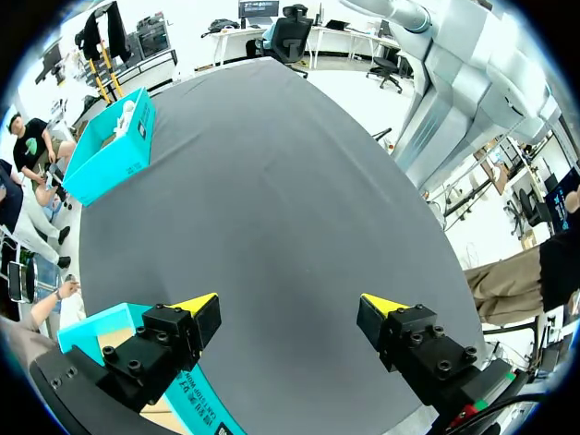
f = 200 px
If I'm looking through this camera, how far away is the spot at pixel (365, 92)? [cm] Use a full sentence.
From where the picture was taken, the spot at pixel (365, 92) is about 212.7 centimeters away.

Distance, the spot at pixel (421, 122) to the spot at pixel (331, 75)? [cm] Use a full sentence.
The spot at pixel (421, 122) and the spot at pixel (331, 75) are 247.3 centimeters apart.

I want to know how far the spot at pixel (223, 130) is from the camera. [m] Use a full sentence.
The range from the camera to the spot at pixel (223, 130) is 0.510 meters.

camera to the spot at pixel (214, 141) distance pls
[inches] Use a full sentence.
The spot at pixel (214, 141) lies at roughly 19.2 inches from the camera.

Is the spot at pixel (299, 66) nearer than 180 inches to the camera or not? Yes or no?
yes

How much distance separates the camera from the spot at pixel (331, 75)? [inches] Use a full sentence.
In this image, the depth of the spot at pixel (331, 75) is roughly 90.5 inches.

